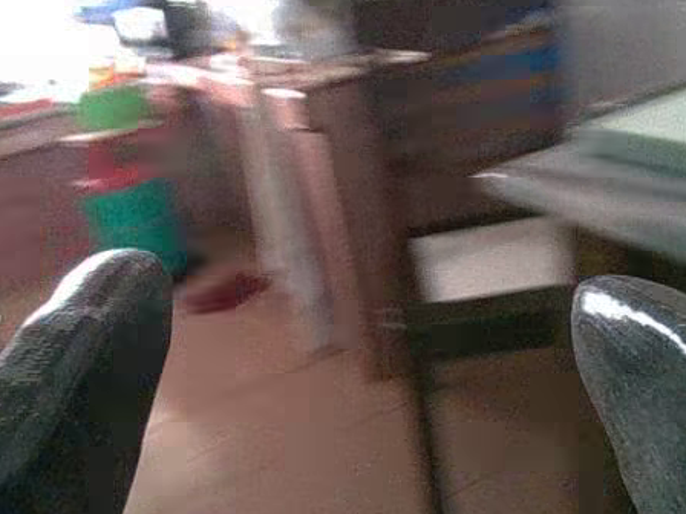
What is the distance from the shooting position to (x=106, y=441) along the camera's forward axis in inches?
2.89

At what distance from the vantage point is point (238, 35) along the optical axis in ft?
4.20

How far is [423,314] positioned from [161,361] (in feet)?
2.67

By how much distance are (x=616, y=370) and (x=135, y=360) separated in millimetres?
67

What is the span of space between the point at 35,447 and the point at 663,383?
7.2 cm

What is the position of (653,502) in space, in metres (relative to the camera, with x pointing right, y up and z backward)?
(0.039, -0.031, -0.080)

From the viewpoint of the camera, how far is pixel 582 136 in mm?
489

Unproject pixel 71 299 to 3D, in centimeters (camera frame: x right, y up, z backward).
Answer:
(-3.5, -0.5, -7.9)

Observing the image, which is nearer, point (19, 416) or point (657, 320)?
point (19, 416)

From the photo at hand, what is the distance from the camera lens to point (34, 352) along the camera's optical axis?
0.227 feet

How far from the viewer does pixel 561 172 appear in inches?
17.76

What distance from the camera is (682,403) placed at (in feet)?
0.24

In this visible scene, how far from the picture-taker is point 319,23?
115.1 centimetres

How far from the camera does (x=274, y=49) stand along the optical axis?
1195mm

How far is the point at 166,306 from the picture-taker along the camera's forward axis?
9.8 centimetres

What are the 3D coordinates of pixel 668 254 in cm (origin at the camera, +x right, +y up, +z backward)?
(18.3, 0.1, -35.1)

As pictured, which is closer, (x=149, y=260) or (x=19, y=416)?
(x=19, y=416)

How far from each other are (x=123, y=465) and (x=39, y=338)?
20mm

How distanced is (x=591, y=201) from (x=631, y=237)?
0.04 meters

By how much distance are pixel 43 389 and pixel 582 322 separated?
7.7cm
